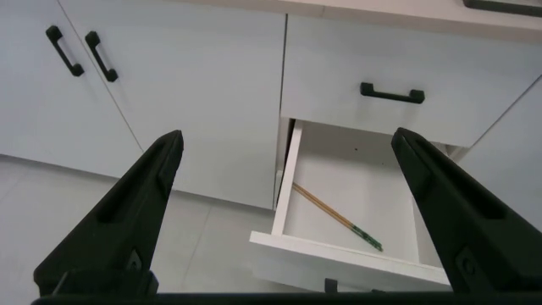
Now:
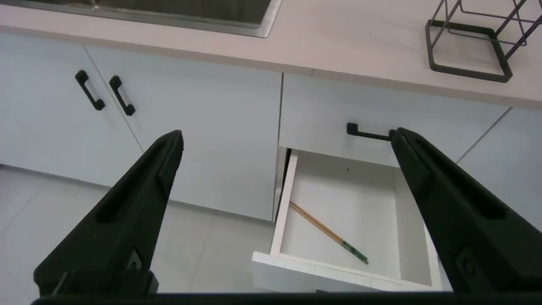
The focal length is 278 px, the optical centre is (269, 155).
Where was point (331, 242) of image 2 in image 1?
[340, 227]
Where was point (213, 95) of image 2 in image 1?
[205, 51]
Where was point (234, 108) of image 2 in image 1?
[229, 67]
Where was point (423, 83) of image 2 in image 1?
[456, 20]
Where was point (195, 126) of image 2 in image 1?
[185, 94]
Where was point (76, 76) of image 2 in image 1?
[47, 33]
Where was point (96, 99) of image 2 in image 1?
[72, 63]
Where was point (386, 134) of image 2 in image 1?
[405, 95]
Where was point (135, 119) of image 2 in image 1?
[118, 88]
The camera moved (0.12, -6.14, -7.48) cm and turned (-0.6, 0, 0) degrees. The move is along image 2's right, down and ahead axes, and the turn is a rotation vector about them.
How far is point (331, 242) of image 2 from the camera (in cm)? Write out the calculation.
Same point in image 1: (340, 227)
Lens distortion: small
Corrected for the turn = (340, 227) rotated by (0.6, 0, 0) degrees = (340, 224)
Disparity in y = 224 - 242 = -18 px
Pixels from centre = 224 - 155 = 69 px
Depth = (focal length * move down - pixels from centre * move ahead) / disparity = (278 * (-6.14) - 69 * (-7.48)) / (-18) = (-1706.92 - (-516.12)) / (-18) = -1190.8 / (-18) = 66.2 cm
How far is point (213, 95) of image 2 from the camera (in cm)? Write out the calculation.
Same point in image 1: (205, 51)
Lens distortion: small
Corrected for the turn = (205, 51) rotated by (0.6, 0, 0) degrees = (205, 48)
Disparity in y = 48 - 95 = -47 px
Pixels from centre = 48 - 155 = -107 px
Depth = (focal length * move down - pixels from centre * move ahead) / disparity = (278 * (-6.14) - (-107) * (-7.48)) / (-47) = (-1706.92 - 800.36) / (-47) = -2507.28 / (-47) = 53.3 cm
